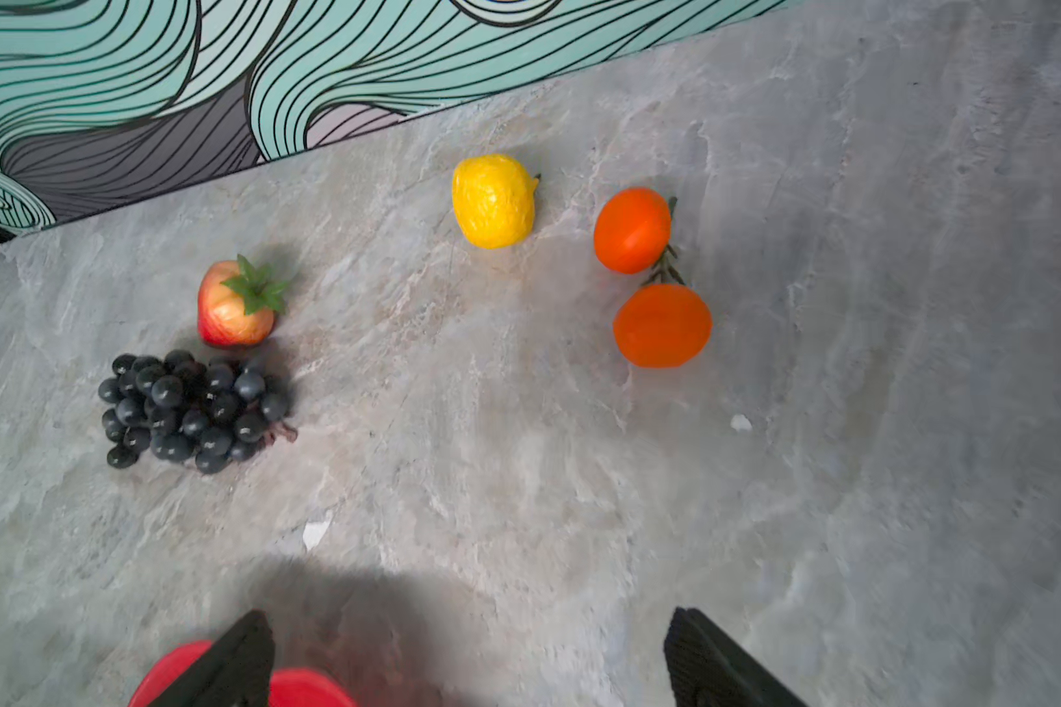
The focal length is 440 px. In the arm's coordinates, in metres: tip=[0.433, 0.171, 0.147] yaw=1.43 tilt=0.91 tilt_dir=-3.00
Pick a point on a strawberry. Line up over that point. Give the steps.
Strawberry: at (240, 294)
Where the gripper would land: (557, 602)
Offset right in the picture ≈ -0.197 m
Offset up in the picture ≈ 0.181 m
Picture right, in the arm's axes = (cos(yaw), sin(yaw)) = (cos(1.43), sin(1.43)) = (0.140, 0.990)
Picture up, in the arm's axes = (-sin(yaw), cos(yaw)) = (-0.990, 0.140)
Move = offset right * picture right + offset up * picture up = -0.197 * (0.140, 0.990) + 0.181 * (-0.990, 0.140) = (-0.207, -0.170) m
Goal = tip + move = (0.433, 0.171) + (-0.207, -0.170) = (0.226, 0.001) m
Distance to move = sqrt((-0.207)^2 + (-0.170)^2) = 0.268 m
Lined up already (within 0.02 m)? 0.268 >= 0.02, so no
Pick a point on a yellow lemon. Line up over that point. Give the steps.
Yellow lemon: at (491, 190)
Where the gripper would land: (557, 602)
Offset right in the picture ≈ -0.013 m
Offset up in the picture ≈ 0.201 m
Picture right, in the arm's axes = (cos(yaw), sin(yaw)) = (cos(1.43), sin(1.43)) = (0.140, 0.990)
Picture up, in the arm's axes = (-sin(yaw), cos(yaw)) = (-0.990, 0.140)
Move = offset right * picture right + offset up * picture up = -0.013 * (0.140, 0.990) + 0.201 * (-0.990, 0.140) = (-0.201, 0.015) m
Goal = tip + move = (0.433, 0.171) + (-0.201, 0.015) = (0.232, 0.186) m
Distance to move = sqrt((-0.201)^2 + 0.015^2) = 0.202 m
Lined up already (within 0.02 m)? 0.202 >= 0.02, so no
